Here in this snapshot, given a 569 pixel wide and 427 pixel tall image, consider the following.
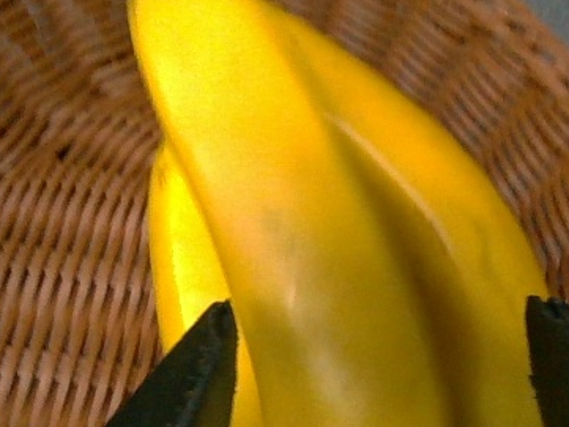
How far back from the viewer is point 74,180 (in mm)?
209

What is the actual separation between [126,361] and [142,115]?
0.269 feet

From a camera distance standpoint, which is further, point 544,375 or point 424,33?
point 424,33

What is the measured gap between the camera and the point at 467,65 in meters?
0.203

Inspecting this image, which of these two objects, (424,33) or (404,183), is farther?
(424,33)

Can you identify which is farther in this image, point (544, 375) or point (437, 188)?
point (437, 188)

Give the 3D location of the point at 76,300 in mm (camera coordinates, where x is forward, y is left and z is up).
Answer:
(198, 64, -27)

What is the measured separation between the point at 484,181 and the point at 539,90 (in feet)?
0.108

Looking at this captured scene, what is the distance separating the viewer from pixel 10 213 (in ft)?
0.667

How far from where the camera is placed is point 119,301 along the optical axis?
19.9cm

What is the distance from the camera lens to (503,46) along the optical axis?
0.622ft

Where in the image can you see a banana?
(309, 312)

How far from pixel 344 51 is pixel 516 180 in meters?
0.071

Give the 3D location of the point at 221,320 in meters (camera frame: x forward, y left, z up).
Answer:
(0.097, 0.010, -0.016)

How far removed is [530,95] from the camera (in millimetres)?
191

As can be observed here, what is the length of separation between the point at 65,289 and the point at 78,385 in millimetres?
29

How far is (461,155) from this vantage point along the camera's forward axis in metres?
0.191

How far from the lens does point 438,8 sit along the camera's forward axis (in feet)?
0.641
